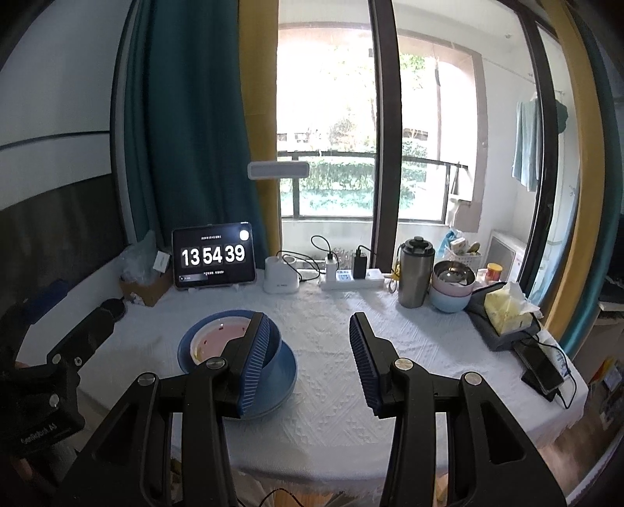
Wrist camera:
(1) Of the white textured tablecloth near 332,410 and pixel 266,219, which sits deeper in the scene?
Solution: Pixel 266,219 is the more distant one.
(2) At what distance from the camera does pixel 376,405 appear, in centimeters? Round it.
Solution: Roughly 7 cm from the viewpoint.
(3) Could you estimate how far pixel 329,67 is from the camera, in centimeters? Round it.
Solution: The camera is 73 cm from pixel 329,67.
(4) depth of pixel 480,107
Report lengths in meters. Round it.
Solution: It's about 1.55 m away.
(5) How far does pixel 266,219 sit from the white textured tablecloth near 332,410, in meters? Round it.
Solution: Estimated: 0.53 m.
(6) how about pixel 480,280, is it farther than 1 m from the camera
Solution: No
